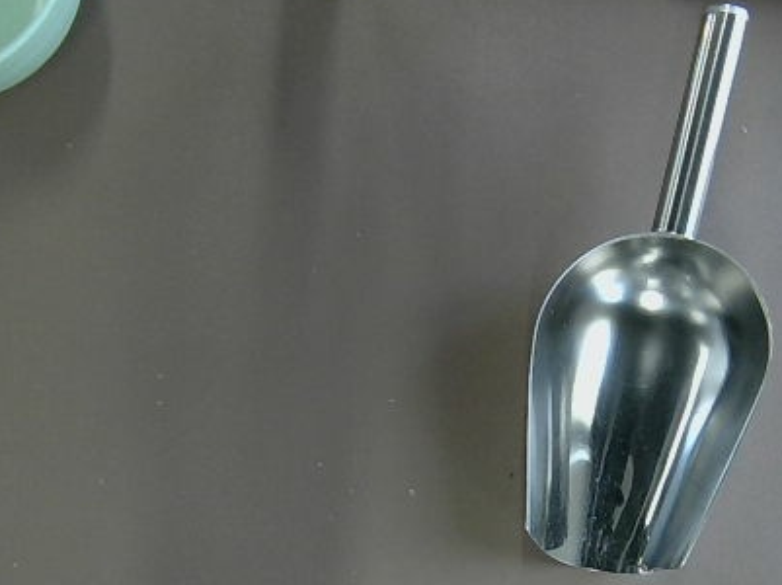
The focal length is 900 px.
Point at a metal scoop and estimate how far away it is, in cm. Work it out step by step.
Position in the image: (652, 340)
Opposite edges: (577, 260), (770, 324)
Apparent span = √((770 − 577)² + (324 − 260)²) = 203 px
True span ≈ 8.1 cm
Distance = focal length × true span ÷ apparent span = 900 × 8.1 ÷ 203 = 35.9 cm
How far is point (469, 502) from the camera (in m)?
0.404
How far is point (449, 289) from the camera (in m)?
0.410
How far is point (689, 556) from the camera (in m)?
0.402
